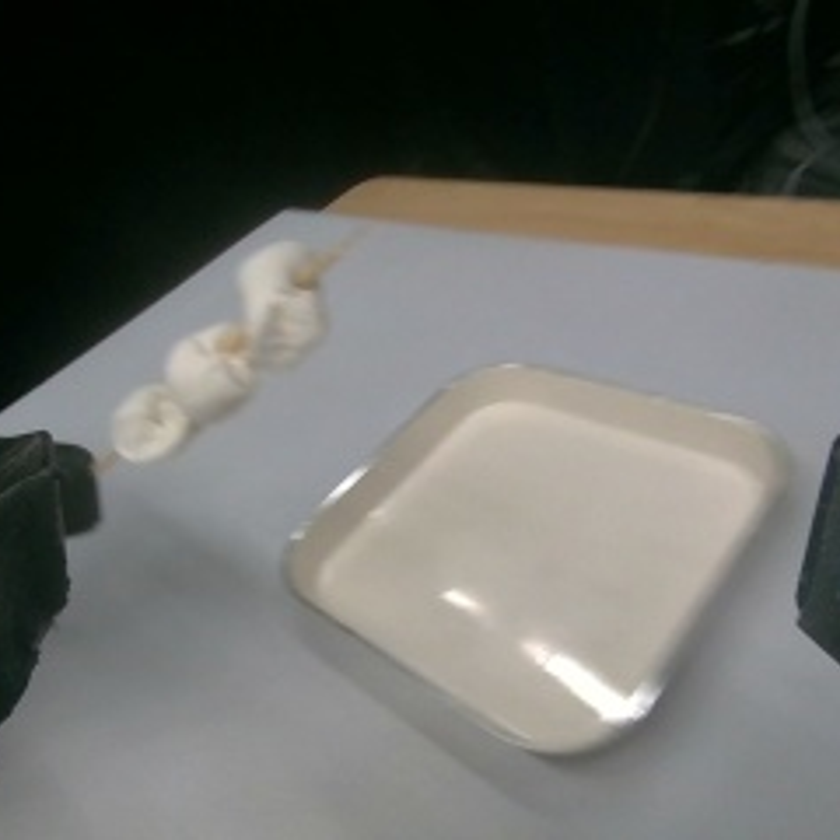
Operator: How wide do my fingers need to spread to hold the white marshmallow near (148, 425)? Reply in plain English.
Robot: About 2.0 cm, judging by the image.
Operator: From the camera's point of view, which is nearer: the tray near (519, 551) or the white marshmallow near (148, 425)? Reply in plain English.
Robot: Going with the white marshmallow.
